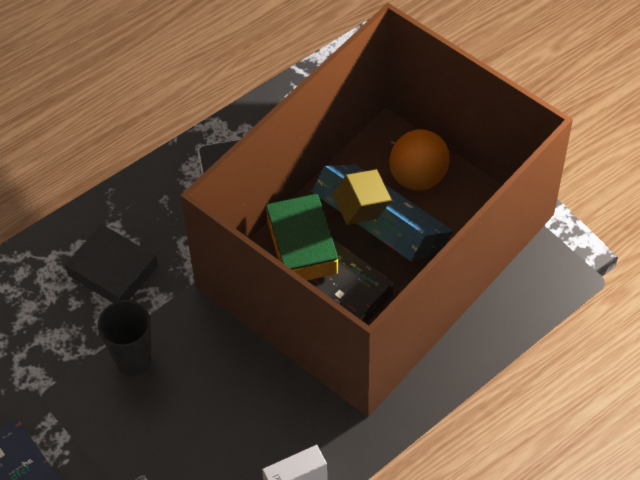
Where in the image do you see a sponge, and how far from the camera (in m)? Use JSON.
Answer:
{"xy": [303, 237], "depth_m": 2.054}

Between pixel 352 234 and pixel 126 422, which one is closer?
pixel 126 422

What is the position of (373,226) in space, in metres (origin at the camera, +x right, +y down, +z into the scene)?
(0.070, -0.018, 2.072)

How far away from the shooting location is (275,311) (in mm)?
1979

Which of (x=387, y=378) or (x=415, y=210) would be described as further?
(x=415, y=210)

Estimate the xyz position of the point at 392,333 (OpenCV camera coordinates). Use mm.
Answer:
(87, 112, 1892)

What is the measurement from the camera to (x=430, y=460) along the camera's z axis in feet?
8.669

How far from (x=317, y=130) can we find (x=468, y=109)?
0.204 meters

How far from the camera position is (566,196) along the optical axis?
9.581 feet

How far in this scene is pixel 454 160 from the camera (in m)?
2.216

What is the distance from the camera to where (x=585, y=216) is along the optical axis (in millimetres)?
2896

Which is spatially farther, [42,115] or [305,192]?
[42,115]

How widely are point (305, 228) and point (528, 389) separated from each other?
79.6cm

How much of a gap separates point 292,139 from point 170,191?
22.0 centimetres

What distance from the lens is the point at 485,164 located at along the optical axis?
218.7cm

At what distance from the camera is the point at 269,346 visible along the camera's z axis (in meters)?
2.067

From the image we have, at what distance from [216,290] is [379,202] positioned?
0.806 ft

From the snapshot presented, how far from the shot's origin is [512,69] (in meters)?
3.081
